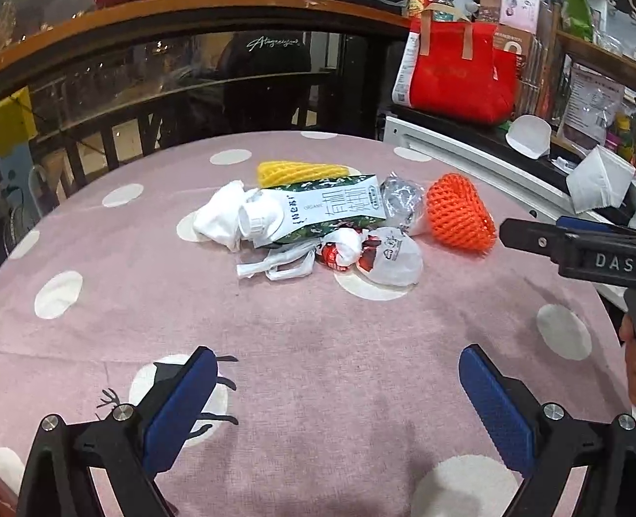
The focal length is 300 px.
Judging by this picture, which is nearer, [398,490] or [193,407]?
[193,407]

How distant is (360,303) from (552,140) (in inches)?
27.12

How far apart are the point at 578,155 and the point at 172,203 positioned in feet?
2.631

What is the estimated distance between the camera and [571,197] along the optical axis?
1.354 feet

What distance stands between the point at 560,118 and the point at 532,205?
1.106ft

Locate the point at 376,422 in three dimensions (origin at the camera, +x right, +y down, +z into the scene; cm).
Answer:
(3.3, 9.6, 15.5)

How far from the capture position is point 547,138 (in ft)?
1.482

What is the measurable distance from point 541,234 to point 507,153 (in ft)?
1.692

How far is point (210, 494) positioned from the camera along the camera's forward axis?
0.384 ft

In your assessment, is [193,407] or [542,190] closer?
[193,407]

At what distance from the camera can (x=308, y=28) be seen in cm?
75.2

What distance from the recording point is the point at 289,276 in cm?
24.2

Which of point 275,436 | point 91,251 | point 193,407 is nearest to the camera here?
point 193,407

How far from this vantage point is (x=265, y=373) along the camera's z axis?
181 millimetres

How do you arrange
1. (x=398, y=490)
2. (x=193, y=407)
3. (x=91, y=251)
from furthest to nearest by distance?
(x=91, y=251), (x=398, y=490), (x=193, y=407)

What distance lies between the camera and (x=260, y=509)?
0.373 ft

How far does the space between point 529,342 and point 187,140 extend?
1.168 meters

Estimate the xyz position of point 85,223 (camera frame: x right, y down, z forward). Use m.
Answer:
(-0.310, -0.048, 0.312)

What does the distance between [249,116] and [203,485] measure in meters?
1.246

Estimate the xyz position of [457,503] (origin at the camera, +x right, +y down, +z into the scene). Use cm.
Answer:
(7.3, 13.4, 11.1)

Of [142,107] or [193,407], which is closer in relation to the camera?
[193,407]

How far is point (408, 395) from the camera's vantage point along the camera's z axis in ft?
0.554

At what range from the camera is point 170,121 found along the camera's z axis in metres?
0.919
